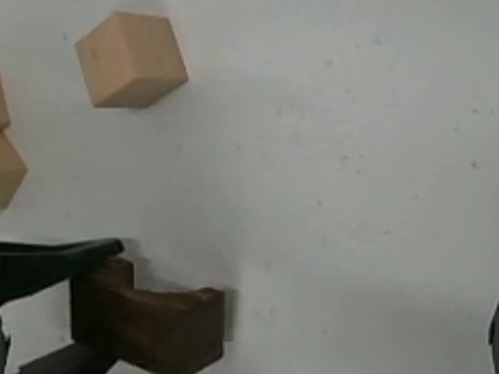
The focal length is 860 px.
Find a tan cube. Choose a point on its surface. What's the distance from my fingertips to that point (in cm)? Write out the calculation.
Where the fingertips would meet: pixel (246, 320), depth ≈ 14.9 cm
Tan cube: pixel (130, 57), depth ≈ 33.8 cm
Forward = object depth − fingertip depth = 33.8 − 14.9 = 18.9 cm
Right of the fingertips ≈ -5.2 cm
Down from the fingertips ≈ -7.9 cm
Straight-line distance = √(forward² + right² + down²) = √(18.9² + (-5.2)² + (-7.9)²) = 21.1 cm
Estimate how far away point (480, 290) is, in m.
0.284
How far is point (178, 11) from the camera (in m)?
0.359
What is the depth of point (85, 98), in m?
0.400
